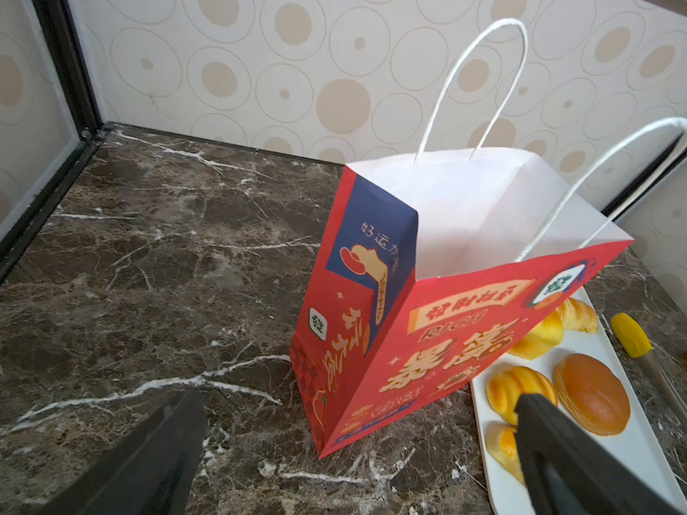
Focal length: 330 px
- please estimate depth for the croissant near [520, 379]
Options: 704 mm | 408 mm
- 408 mm
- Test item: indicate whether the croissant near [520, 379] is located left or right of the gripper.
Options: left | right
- right
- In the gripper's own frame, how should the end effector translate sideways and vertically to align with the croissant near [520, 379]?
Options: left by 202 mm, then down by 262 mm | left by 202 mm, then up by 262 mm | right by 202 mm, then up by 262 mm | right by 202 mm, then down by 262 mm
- right by 202 mm, then down by 262 mm
